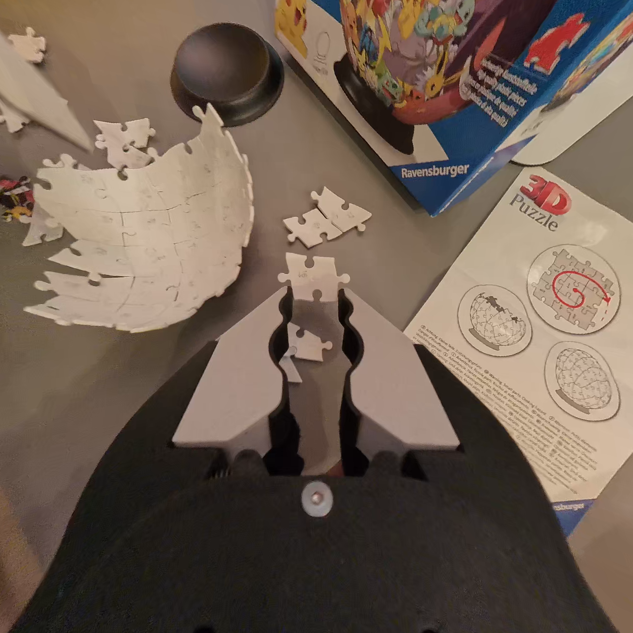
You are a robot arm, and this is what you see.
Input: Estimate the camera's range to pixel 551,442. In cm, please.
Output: 16.7 cm
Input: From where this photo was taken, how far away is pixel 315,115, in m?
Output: 0.211 m
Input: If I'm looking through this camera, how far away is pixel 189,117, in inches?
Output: 8.3 in
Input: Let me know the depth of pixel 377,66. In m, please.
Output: 0.158 m
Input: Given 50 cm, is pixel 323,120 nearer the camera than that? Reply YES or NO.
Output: YES
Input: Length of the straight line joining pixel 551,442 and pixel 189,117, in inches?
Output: 13.6 in
